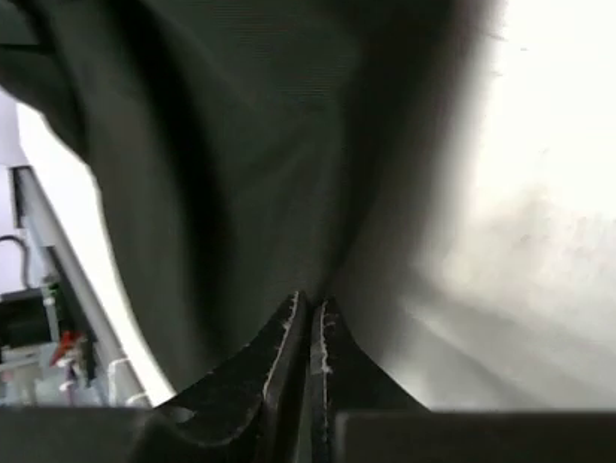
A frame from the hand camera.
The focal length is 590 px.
Estimate how far from the lens the fabric at pixel column 233, row 70 is.
0.181 m
How far from the camera would you say the point at column 243, row 381 is?
0.089 m
Please report the distance between the lens and the point at column 63, row 305.
0.640 m
Compare the depth of the point at column 118, row 326 and the point at column 564, row 90; which is closer to the camera?
the point at column 564, row 90
So how far away from us is the point at column 69, row 272 in this picture?
0.631 m
Depth to the point at column 82, row 168, please.
0.497 m
How much distance separates the camera from the point at column 522, row 278?
0.128 m
Estimate, in the real 3D scene, the distance from the point at column 69, row 272 to the point at column 564, row 90.
0.604 m
